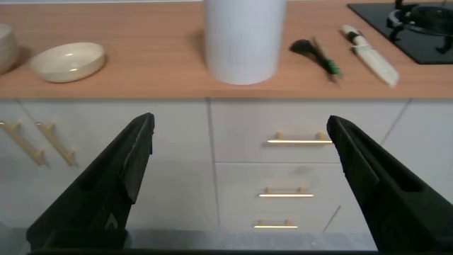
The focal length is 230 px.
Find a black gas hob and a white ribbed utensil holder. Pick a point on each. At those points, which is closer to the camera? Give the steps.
Black gas hob: at (410, 20), depth ≈ 57.6 cm
White ribbed utensil holder: at (243, 39), depth ≈ 37.1 cm
Comparison: 37.1 < 57.6
Closer: white ribbed utensil holder
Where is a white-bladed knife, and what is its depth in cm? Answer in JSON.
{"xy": [369, 54], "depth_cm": 44.9}
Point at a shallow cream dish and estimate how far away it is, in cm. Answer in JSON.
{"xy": [69, 60], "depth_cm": 48.0}
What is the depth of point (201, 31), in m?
0.538
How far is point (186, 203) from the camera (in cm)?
78.6
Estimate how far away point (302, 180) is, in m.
0.651
